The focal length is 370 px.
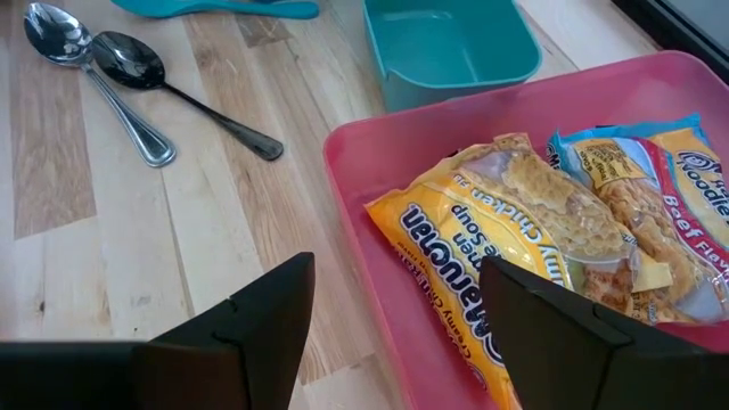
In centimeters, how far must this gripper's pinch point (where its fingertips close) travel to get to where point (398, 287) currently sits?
12.1

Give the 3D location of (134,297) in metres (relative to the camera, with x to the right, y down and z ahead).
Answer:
(-0.134, 0.053, 0.215)

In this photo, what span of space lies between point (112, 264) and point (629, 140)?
0.327 m

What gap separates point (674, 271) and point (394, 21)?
0.923 ft

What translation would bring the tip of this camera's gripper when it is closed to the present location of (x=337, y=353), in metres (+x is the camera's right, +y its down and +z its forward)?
(-0.026, 0.064, 0.099)

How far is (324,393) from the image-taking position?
19.9cm

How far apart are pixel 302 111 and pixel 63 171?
0.552ft

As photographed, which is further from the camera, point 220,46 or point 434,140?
point 220,46

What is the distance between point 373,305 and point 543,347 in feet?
0.495

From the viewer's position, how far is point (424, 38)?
1.074ft

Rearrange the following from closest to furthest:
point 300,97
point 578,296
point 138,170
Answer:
1. point 578,296
2. point 138,170
3. point 300,97

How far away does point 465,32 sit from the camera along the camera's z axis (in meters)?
0.322

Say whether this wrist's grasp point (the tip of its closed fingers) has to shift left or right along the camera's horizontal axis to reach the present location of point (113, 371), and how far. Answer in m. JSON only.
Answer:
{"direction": "left", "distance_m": 0.034}

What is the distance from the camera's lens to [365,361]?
0.208 meters

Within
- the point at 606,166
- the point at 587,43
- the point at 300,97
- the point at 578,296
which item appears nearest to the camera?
the point at 578,296

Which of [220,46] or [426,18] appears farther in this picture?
[426,18]

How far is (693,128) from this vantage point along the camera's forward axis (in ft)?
0.795

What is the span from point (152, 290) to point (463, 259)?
0.591 feet

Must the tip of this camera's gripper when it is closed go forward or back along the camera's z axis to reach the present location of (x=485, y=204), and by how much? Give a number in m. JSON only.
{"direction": "forward", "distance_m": 0.101}

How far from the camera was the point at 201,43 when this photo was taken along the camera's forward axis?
12.25 inches

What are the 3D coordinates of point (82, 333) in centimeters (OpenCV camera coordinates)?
(-15.7, 7.0, 20.5)

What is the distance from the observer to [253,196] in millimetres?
250

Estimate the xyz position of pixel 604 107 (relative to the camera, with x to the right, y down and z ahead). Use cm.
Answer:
(16.4, -6.8, 25.1)

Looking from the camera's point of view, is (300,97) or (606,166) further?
(300,97)

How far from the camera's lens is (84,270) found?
22.1 centimetres

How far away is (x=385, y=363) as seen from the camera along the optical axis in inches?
8.17

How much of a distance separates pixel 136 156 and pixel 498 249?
0.806 feet
